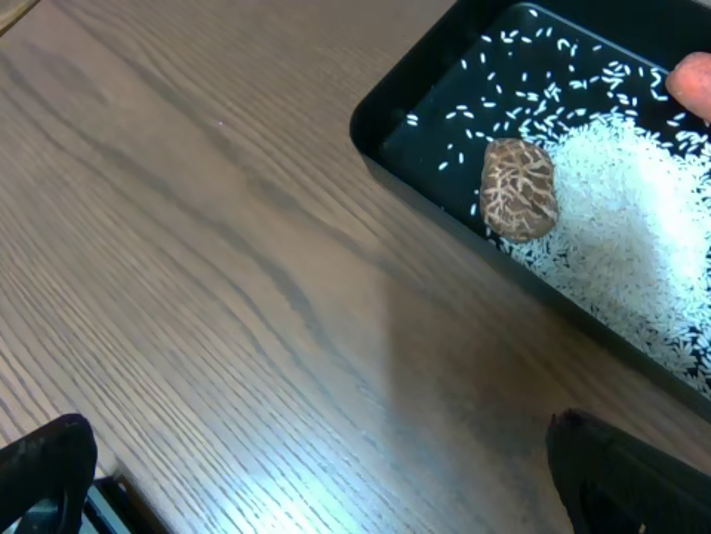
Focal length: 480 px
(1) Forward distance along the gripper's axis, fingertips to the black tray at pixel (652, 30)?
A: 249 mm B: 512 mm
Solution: A
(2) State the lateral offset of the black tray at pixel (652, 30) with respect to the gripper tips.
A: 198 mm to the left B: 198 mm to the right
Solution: B
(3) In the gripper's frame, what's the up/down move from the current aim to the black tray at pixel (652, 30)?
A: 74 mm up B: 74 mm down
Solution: A
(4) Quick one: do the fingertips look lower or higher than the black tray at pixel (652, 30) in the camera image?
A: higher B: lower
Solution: B
